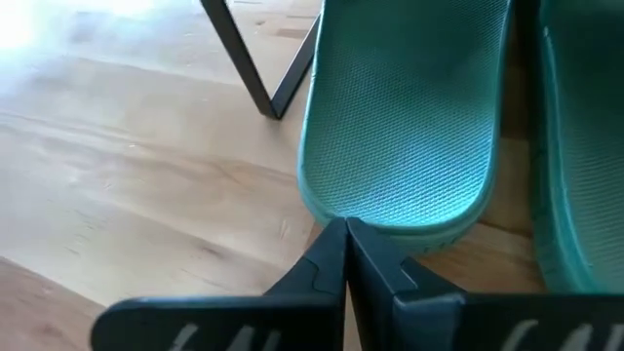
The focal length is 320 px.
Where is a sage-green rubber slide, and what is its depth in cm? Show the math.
Position in the image: (397, 151)
Opposite edges: (308, 109), (498, 129)
Size in pixels = √((498 - 308)² + (129 - 109)²) = 191 px
Actual size ≈ 8.8 cm
Depth = focal length × actual size / size in pixels = 320 × 8.8 / 191 = 14.7 cm
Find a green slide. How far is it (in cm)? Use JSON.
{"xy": [575, 32], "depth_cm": 15.4}
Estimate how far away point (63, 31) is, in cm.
26.1
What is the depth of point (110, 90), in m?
0.219
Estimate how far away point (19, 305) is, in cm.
15.9
